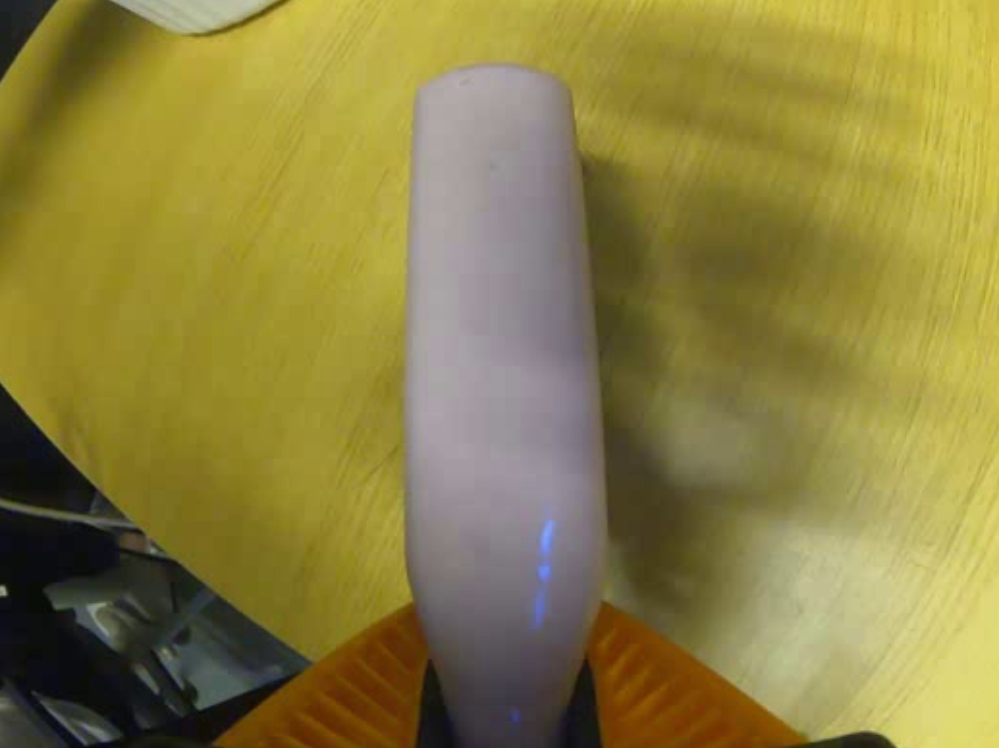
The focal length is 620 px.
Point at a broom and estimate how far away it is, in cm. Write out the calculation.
Pixel: (500, 371)
Endpoints: (408, 556), (604, 553)
Size in pixels = √((604 - 408)² + (556 - 553)²) = 196 px
Actual size ≈ 3.3 cm
Depth = focal length · actual size / size in pixels = 620 · 3.3 / 196 = 10.4 cm
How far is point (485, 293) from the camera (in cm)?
10.3
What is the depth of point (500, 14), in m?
0.22
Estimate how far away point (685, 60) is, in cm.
19.5
